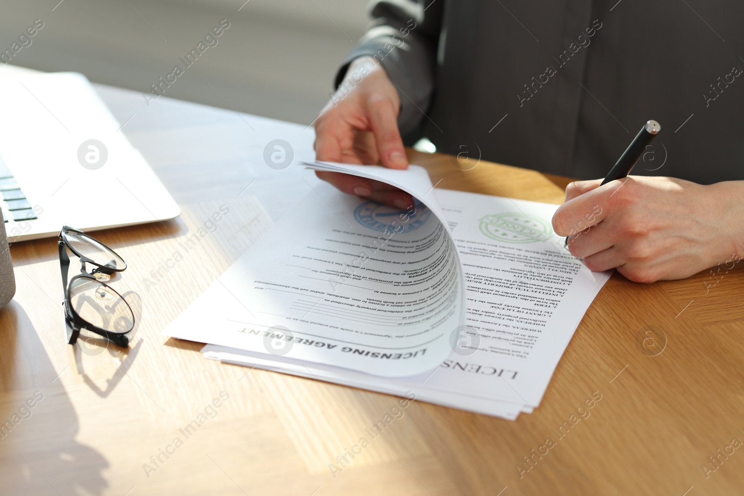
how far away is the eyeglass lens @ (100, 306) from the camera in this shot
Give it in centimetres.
55.3 cm.
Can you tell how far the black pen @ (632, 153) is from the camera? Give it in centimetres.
61.0 cm.
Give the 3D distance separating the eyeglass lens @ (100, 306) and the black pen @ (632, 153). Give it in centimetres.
41.4 cm.
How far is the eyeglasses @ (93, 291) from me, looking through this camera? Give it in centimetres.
56.0 cm.
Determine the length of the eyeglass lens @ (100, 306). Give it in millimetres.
53 mm.
